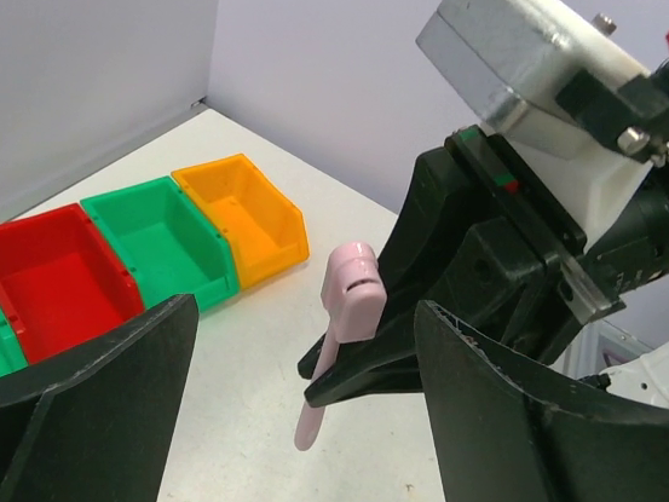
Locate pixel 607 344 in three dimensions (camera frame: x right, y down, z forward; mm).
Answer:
(446, 152, 783)

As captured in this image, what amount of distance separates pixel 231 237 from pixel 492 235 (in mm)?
476

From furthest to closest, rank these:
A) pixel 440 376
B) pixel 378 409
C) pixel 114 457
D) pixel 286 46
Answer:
pixel 286 46 → pixel 378 409 → pixel 440 376 → pixel 114 457

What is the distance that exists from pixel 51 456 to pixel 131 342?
1.28 inches

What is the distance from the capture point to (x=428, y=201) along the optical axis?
16.6cm

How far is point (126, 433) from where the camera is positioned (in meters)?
0.10

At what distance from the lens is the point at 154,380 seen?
0.11 metres

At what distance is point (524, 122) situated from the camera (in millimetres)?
106

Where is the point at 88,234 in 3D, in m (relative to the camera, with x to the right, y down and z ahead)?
(-0.282, -0.019, 0.534)

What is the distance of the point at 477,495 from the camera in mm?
89

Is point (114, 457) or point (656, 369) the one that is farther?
point (656, 369)

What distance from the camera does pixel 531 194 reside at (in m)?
0.15

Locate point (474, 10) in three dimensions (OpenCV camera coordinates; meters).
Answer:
(0.033, -0.056, 0.111)

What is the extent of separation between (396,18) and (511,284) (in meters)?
0.66

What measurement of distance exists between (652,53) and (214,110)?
2.251ft

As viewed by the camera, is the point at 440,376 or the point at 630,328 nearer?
the point at 440,376

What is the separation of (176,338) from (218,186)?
598 mm

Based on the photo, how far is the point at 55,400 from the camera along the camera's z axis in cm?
7.1

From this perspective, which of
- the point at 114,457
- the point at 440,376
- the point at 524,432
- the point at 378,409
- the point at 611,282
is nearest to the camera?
the point at 524,432

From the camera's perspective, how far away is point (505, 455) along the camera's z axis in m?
0.07

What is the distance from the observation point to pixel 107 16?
614 millimetres

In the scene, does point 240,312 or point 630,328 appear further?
point 630,328
